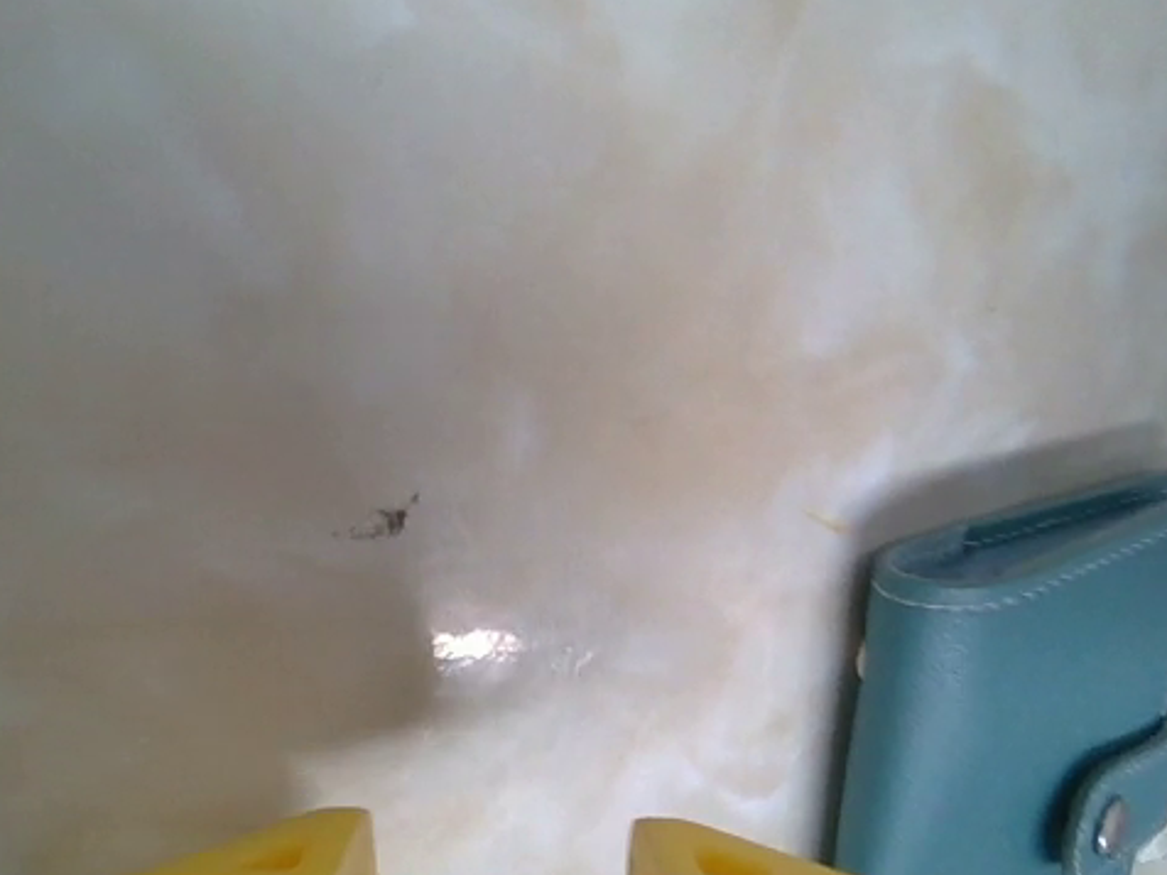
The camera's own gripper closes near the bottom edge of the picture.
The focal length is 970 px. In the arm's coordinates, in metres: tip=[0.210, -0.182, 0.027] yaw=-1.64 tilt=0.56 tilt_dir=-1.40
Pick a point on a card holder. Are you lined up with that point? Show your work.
Card holder: at (1021, 707)
Where the gripper would land: (426, 775)
Offset right in the picture ≈ 0.086 m
Offset up in the picture ≈ -0.008 m (measured parallel to the ground, though from here the point appears above the landing spot)
Picture right, in the arm's axes = (cos(yaw), sin(yaw)) = (cos(-1.64), sin(-1.64)) = (-0.069, -0.998)
Picture up, in the arm's axes = (-sin(yaw), cos(yaw)) = (0.998, -0.069)
Move = offset right × picture right + offset up × picture up = 0.086 × (-0.069, -0.998) + (-0.008) × (0.998, -0.069) = (-0.014, -0.085) m
Target = tip + move = (0.210, -0.182) + (-0.014, -0.085) = (0.196, -0.267) m
Distance to move = √((-0.014)² + (-0.085)²) = 0.086 m
Lined up (within 0.02 m)? 0.086 ≥ 0.02, so no
